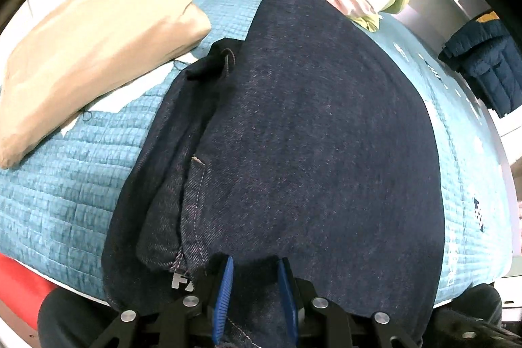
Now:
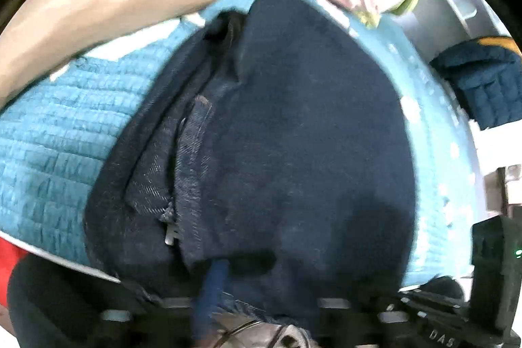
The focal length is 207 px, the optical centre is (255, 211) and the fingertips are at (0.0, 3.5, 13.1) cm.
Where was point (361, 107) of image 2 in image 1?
[376, 116]
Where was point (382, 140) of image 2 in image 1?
[401, 148]
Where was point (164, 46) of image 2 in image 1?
[159, 94]
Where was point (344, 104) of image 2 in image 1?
[358, 117]
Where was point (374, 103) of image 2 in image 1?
[389, 109]
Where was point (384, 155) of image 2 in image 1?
[404, 164]
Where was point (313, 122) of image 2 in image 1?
[326, 143]
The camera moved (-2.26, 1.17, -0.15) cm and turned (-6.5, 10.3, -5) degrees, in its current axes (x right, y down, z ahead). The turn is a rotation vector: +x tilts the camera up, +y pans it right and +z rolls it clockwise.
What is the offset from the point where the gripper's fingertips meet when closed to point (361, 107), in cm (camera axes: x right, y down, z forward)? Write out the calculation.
Match in image 1: (376, 116)
Lens distortion: too large to triangulate
Estimated depth ≈ 14.8 cm
Right of the camera ≈ 9.3 cm
Down from the camera ≈ -9.1 cm
Offset = (right, down, depth) - fingertips = (9.3, -9.1, 14.8) - (0.0, 3.5, 13.1) = (9.3, -12.6, 1.7) cm
Between the fingers? no
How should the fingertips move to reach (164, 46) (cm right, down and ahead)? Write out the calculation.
Match in image 1: (159, 94)
Lens distortion: too large to triangulate
Estimated depth ≈ 12.1 cm
Right of the camera ≈ -7.7 cm
Down from the camera ≈ -14.0 cm
Offset = (right, down, depth) - fingertips = (-7.7, -14.0, 12.1) - (0.0, 3.5, 13.1) = (-7.7, -17.5, -1.0) cm
Between the fingers? no
